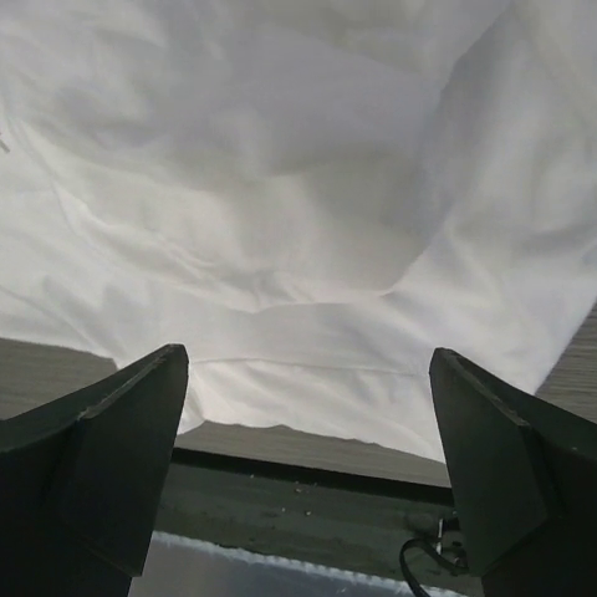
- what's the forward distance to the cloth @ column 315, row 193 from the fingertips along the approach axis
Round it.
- The approach depth from the fingertips to the cloth @ column 315, row 193 is about 3 in.
